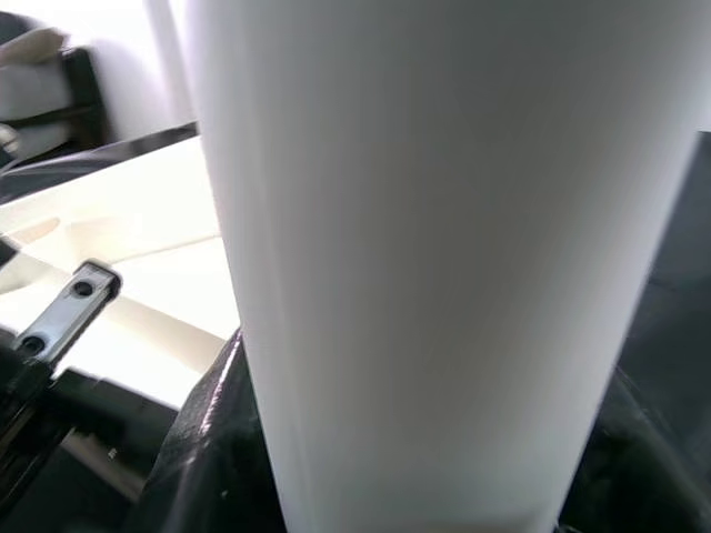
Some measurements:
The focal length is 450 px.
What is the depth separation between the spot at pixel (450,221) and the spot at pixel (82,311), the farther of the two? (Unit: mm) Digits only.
124
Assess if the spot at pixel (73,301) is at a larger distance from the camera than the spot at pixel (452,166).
yes
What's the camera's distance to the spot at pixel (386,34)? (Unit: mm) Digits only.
39
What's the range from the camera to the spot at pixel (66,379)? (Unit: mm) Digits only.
124
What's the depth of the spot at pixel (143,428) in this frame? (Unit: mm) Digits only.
125
